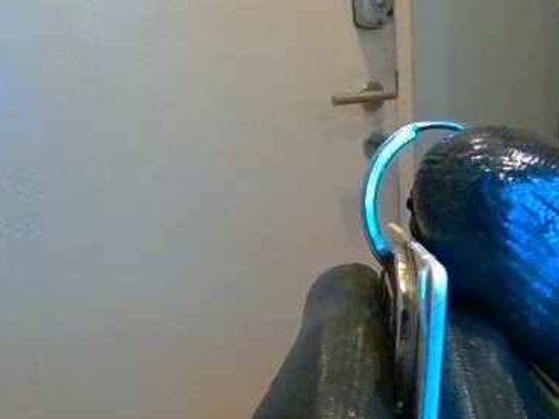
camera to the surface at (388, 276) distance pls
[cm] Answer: 8.5 cm
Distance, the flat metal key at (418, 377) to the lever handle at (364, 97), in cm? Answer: 88.8 cm
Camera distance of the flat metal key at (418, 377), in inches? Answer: 2.6 in
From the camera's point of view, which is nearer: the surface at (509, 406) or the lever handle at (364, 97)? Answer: the surface at (509, 406)
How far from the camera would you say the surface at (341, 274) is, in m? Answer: 0.092 m
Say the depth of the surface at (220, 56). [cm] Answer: 84.8 cm
